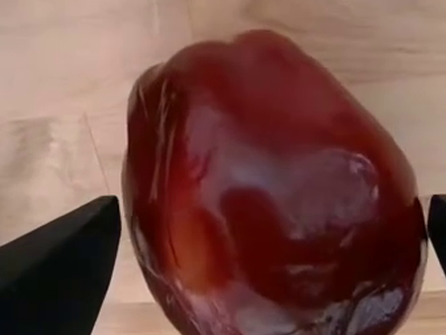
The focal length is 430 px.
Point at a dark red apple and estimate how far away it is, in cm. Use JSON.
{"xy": [274, 203], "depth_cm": 8.3}
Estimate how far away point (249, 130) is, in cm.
8.5
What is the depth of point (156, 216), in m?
0.088
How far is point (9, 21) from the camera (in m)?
0.140
